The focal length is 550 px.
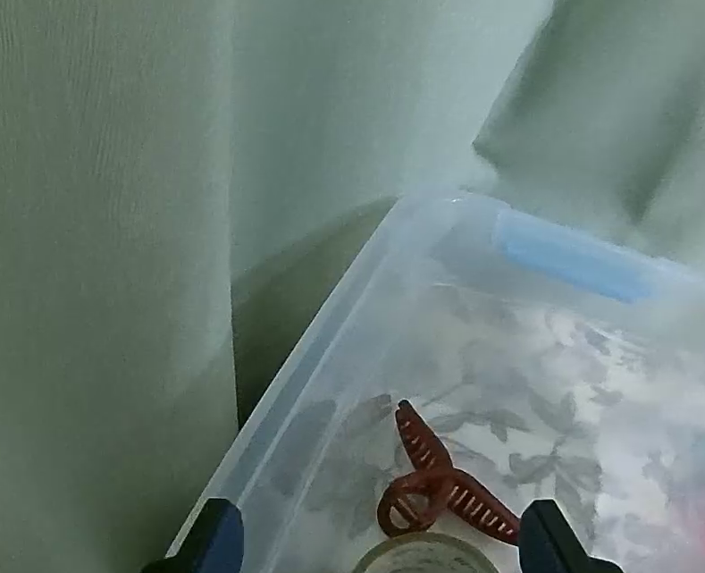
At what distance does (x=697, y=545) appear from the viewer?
1.013 feet

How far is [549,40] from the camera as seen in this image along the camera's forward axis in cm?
34.9

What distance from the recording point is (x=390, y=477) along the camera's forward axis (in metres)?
0.351

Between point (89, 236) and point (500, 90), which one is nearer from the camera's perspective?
point (89, 236)

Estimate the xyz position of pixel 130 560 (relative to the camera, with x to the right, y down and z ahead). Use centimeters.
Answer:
(-14.5, 16.9, 29.9)

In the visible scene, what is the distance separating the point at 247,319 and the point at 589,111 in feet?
1.013

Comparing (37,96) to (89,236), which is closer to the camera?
(37,96)

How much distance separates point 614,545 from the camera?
0.313 meters

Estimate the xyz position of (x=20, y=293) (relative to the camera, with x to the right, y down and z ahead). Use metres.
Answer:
(-0.125, -0.002, 0.181)

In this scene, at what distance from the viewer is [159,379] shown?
0.918 feet

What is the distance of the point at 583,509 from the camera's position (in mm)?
335

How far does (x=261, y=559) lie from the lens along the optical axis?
29.7 centimetres

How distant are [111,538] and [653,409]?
423mm

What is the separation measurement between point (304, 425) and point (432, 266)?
0.465ft

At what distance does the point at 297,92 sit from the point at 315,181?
0.066 m

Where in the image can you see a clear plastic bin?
(291, 408)

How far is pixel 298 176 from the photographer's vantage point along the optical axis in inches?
14.64

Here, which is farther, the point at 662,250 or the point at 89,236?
the point at 662,250
